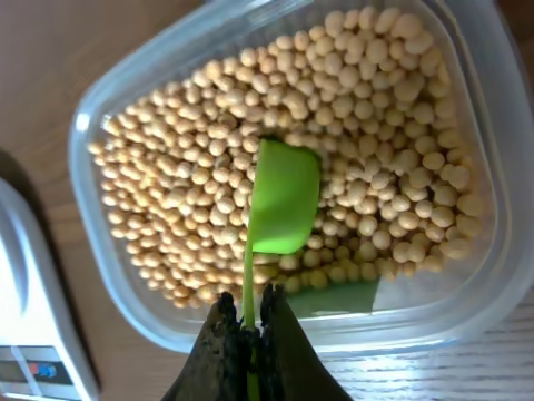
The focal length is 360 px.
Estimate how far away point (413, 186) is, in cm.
11.4
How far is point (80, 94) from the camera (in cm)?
25.4
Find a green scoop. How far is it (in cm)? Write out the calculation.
Pixel: (285, 201)
Opposite edges: (248, 232), (305, 241)
Size in pixels = √((305 - 248)² + (241 - 232)²) = 58 px
Real size ≈ 2.1 cm
Distance from the camera = focal length × real size / size in pixels = 360 × 2.1 / 58 = 13.0 cm
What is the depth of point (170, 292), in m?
0.16
